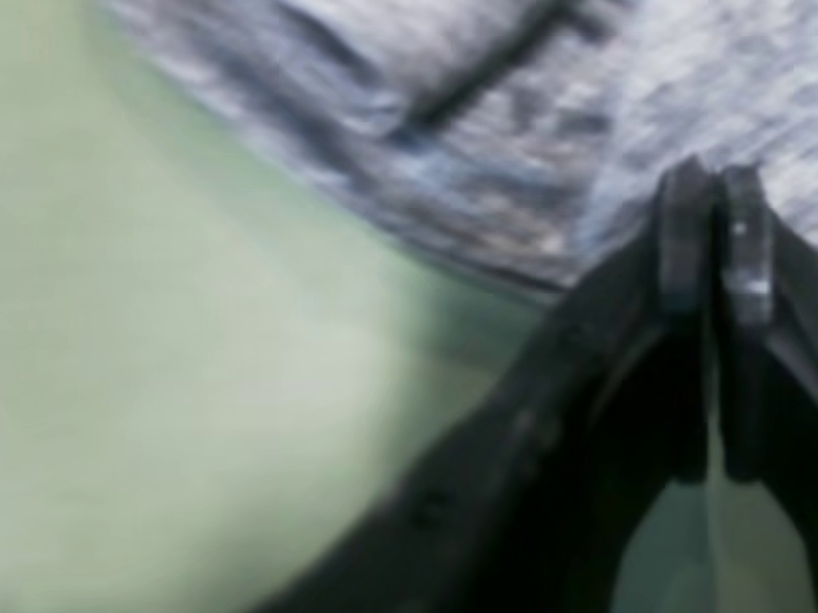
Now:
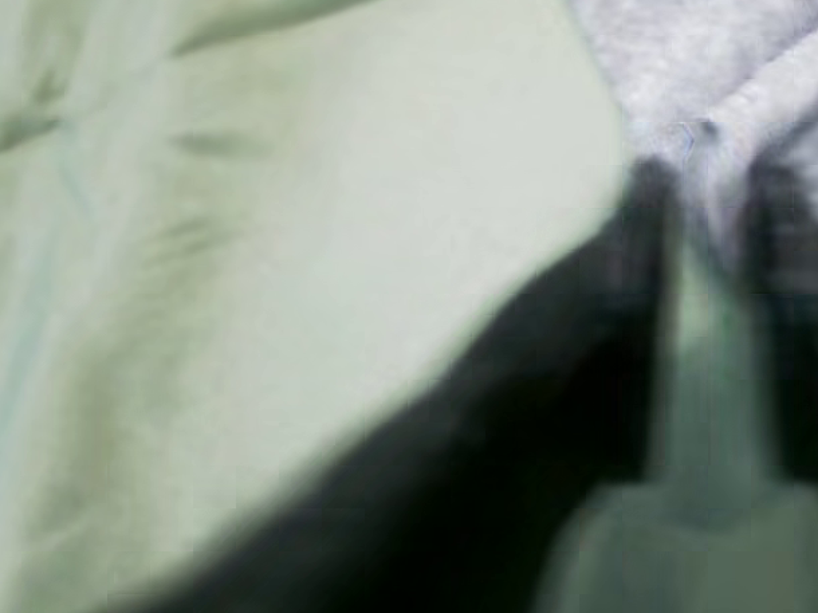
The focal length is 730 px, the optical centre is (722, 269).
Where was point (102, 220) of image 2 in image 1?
out of view
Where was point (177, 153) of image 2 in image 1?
out of view
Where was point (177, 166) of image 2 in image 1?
out of view
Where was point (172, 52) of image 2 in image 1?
out of view
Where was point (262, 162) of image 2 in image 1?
out of view
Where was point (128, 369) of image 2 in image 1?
out of view
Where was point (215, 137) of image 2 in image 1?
out of view
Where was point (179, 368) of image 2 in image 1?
out of view
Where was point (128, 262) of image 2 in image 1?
out of view
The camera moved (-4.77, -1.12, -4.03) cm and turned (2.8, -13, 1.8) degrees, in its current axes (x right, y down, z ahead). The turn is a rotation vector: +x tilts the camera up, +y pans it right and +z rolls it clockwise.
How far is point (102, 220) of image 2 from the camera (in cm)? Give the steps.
Match in image 1: out of view, so can't triangulate
Depth ≈ 17.6 cm
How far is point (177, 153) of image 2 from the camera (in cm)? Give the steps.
Match in image 1: out of view, so can't triangulate
Depth ≈ 17.6 cm
